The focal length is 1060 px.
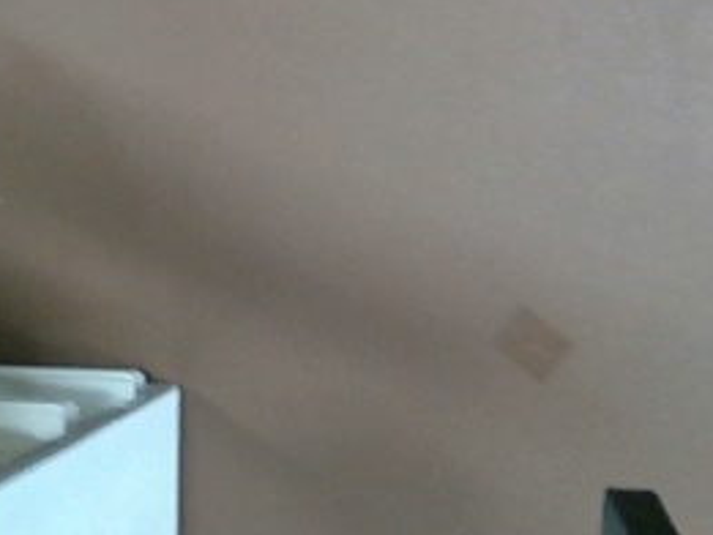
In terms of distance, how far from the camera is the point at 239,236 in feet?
1.69

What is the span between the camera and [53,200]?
1.741 feet

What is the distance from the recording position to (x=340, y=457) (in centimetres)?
51.7

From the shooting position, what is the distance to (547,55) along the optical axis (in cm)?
47.4

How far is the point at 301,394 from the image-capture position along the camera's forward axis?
51.7cm

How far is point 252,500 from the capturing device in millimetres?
529

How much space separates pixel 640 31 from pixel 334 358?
0.21 m

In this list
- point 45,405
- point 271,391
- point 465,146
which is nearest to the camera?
point 45,405

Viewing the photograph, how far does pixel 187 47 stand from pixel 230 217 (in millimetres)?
85

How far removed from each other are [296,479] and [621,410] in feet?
0.51

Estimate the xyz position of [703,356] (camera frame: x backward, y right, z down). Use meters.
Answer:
(-0.477, 0.154, 0.039)

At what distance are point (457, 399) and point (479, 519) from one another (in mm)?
56

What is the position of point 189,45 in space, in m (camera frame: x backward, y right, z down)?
(-0.507, -0.081, -0.109)

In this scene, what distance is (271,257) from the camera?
512 millimetres

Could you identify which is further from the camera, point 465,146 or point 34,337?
point 34,337

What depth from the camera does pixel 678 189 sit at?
47.0cm

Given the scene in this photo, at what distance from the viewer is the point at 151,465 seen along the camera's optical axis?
494mm

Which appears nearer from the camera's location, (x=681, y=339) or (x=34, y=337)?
(x=681, y=339)

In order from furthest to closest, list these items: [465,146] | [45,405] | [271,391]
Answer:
[271,391] → [465,146] → [45,405]

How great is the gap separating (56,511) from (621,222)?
26.5cm

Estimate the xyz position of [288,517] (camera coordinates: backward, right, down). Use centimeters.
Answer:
(-52.6, -3.3, 11.8)

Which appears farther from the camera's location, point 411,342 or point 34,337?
point 34,337

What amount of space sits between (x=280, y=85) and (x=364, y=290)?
105mm
